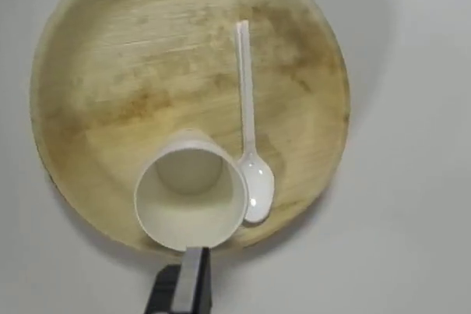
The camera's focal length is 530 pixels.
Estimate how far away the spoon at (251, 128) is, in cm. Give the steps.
Real size: about 16.7 cm
Opposite edges: (240, 21), (261, 220)
Apparent size = sqrt((261 - 240)^2 + (220 - 21)^2) = 200 px
Distance from the camera = focal length * real size / apparent size = 530 * 16.7 / 200 = 44.3 cm
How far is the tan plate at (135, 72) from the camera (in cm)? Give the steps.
Real size: about 24.8 cm
Opposite edges: (30, 99), (347, 89)
Apparent size = sqrt((347 - 30)^2 + (99 - 89)^2) = 317 px
Distance from the camera = focal length * real size / apparent size = 530 * 24.8 / 317 = 41.5 cm
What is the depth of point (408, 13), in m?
0.476
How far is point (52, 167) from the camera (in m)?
0.425
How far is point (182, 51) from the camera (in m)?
0.433
